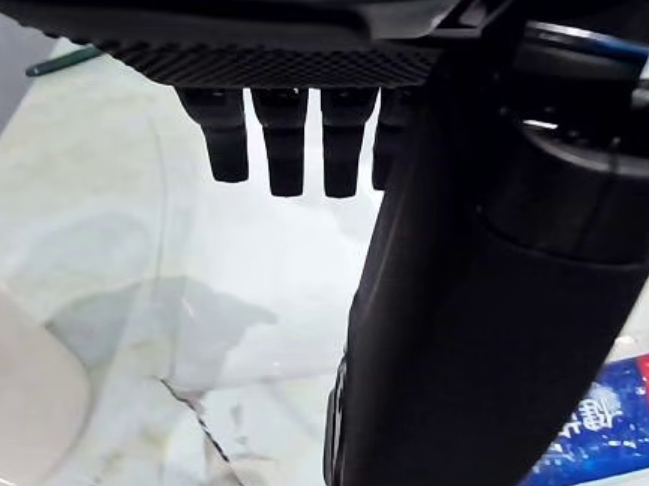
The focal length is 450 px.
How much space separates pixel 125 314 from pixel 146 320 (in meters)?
0.016

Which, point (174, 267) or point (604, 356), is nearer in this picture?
point (604, 356)

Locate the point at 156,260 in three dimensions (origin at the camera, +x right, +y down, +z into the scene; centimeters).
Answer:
(-11.4, 1.2, 31.5)

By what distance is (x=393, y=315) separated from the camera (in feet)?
0.238

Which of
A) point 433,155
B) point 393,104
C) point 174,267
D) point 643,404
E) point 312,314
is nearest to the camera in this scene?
point 433,155

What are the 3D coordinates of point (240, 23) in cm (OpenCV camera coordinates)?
(-1.0, -2.7, 5.5)

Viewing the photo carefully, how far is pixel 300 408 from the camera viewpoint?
228 millimetres

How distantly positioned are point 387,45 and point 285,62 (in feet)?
0.061

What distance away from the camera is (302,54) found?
6.9cm

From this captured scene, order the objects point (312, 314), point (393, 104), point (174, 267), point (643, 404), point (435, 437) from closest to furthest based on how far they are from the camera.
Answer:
1. point (435, 437)
2. point (393, 104)
3. point (643, 404)
4. point (312, 314)
5. point (174, 267)

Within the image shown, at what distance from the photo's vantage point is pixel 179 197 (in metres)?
0.355

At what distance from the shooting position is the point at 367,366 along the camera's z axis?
0.266ft

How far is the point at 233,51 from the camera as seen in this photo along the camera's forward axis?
0.223 ft

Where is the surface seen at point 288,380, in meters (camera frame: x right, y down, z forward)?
(-0.019, 0.072, 0.240)

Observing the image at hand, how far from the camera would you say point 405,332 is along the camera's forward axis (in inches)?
2.82

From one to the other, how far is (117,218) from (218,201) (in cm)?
7.7

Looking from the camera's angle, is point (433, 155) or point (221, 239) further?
point (221, 239)

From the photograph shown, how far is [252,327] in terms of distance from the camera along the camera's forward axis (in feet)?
0.873

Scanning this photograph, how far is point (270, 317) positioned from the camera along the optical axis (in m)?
0.269

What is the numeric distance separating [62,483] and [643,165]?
26.5 cm

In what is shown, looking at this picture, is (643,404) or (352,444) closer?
(352,444)

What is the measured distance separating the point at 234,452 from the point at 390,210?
0.617ft

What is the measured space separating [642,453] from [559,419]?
0.156 meters
